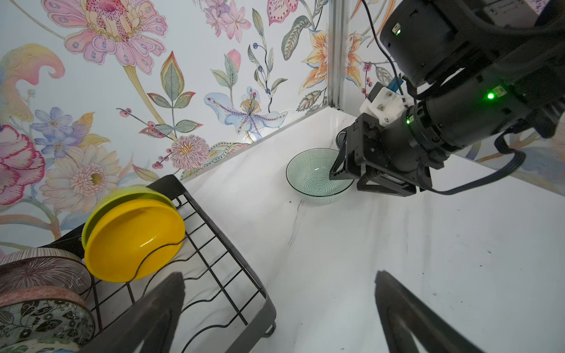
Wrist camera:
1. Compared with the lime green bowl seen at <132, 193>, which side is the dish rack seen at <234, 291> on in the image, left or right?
Right
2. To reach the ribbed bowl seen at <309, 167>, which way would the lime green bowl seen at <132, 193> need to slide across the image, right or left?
Right
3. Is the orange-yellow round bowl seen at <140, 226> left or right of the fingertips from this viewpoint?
Left
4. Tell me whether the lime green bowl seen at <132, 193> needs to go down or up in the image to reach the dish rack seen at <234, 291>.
Down
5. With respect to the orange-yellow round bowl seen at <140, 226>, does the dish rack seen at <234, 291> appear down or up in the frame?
Down
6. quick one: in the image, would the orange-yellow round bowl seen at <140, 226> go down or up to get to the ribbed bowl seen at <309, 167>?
Up
